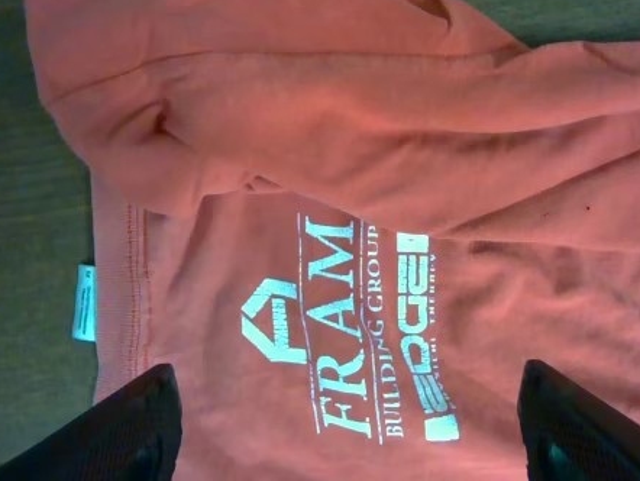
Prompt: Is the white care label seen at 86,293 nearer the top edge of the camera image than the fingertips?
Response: yes

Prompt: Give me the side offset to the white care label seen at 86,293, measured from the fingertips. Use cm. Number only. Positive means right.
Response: -12.1

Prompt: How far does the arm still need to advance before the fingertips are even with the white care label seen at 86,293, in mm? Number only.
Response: 105

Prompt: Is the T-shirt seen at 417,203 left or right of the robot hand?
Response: right

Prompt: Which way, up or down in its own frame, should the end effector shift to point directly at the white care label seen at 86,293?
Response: down

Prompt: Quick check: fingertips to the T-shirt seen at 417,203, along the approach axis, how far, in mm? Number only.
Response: 122

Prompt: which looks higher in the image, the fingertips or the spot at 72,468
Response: the fingertips

